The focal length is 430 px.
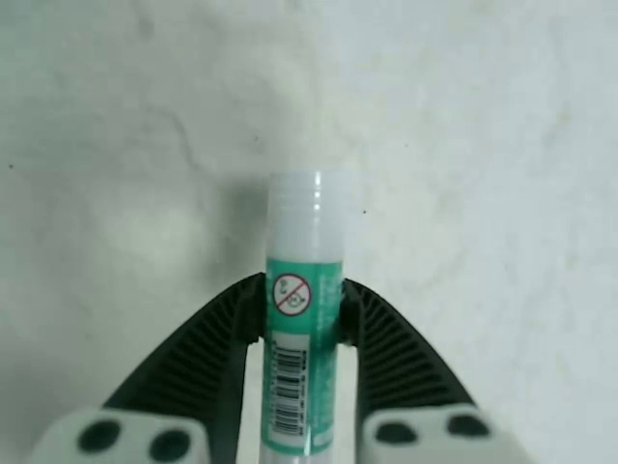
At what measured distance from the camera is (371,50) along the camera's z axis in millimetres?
134

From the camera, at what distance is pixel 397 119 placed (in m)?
0.142

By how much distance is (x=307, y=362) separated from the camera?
121mm

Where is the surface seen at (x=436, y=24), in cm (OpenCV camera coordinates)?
(3.5, -6.2, 13.1)

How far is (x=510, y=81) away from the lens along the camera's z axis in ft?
0.448

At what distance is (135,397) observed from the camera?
8.7 cm

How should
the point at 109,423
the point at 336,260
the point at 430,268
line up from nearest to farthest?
the point at 109,423 < the point at 336,260 < the point at 430,268

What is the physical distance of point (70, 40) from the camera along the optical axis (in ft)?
0.446

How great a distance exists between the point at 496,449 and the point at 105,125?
14.5 cm

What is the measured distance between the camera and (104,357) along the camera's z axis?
189mm

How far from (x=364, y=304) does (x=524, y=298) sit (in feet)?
0.261

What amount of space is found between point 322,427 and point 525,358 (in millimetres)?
100

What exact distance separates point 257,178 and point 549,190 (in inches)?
3.98

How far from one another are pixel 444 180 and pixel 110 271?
0.428 ft

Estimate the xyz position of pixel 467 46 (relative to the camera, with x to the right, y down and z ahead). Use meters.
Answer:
(0.045, -0.056, 0.133)

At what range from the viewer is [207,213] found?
0.159 metres

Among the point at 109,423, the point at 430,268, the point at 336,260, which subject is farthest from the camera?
the point at 430,268

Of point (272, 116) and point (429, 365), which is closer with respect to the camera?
point (429, 365)

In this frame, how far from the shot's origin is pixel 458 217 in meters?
0.155

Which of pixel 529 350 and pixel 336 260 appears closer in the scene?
pixel 336 260

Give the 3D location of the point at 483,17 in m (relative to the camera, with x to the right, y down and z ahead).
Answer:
(0.048, -0.064, 0.130)

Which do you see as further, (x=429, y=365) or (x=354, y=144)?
(x=354, y=144)

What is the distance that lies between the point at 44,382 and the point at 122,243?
0.086 m
